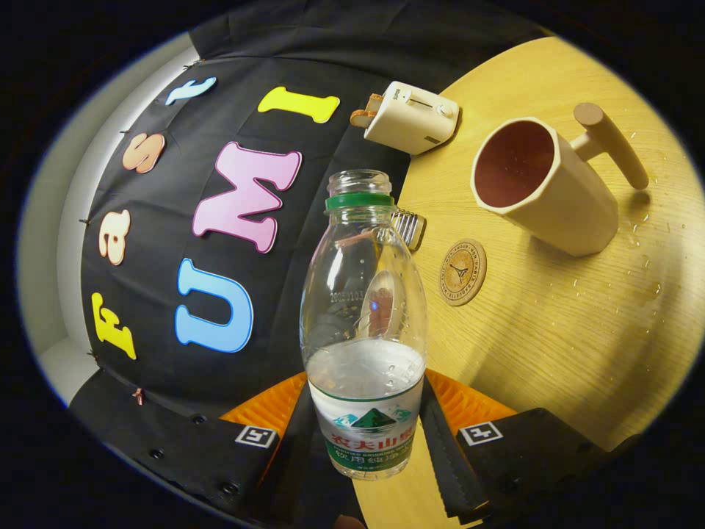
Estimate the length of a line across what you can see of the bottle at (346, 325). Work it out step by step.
Physical span ≈ 5.5 cm
Opposite edges: (300, 325), (427, 325)
Apparent span = 427 − 300 = 127 px
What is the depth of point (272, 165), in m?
0.60
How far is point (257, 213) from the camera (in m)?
0.61
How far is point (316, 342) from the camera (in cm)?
9.5
